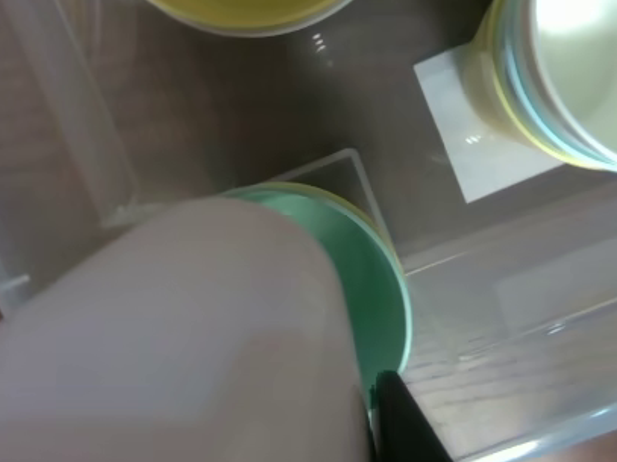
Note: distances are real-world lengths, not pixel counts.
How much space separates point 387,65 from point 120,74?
13.1cm

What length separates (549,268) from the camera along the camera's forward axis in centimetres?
24.2

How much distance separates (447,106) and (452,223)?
5.8cm

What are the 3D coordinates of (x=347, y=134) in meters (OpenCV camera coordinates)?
(0.020, -0.048, 0.241)

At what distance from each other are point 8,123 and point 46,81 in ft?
0.097

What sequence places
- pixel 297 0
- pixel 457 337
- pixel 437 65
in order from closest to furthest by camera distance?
pixel 297 0 < pixel 437 65 < pixel 457 337

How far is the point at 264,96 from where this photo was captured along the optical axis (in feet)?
0.794

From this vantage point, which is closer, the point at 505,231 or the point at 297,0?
the point at 297,0

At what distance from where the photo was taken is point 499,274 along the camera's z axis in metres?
0.245

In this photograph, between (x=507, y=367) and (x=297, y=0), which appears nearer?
(x=297, y=0)

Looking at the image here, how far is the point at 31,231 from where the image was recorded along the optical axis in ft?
0.871

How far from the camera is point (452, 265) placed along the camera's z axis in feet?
0.810

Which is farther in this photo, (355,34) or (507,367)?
(507,367)

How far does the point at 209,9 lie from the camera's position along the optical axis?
0.187 meters

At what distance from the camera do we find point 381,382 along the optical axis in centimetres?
8.6

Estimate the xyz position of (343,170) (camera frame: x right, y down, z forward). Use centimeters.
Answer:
(1.8, -3.0, 24.4)

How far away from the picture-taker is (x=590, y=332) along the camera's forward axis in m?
0.246

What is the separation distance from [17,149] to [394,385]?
9.71 inches

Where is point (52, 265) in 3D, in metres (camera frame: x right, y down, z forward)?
(-0.132, 0.018, 0.268)

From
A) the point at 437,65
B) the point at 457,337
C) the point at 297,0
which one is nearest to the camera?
the point at 297,0

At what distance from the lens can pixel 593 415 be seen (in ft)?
0.831

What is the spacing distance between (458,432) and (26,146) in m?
0.270

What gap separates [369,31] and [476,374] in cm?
18.4
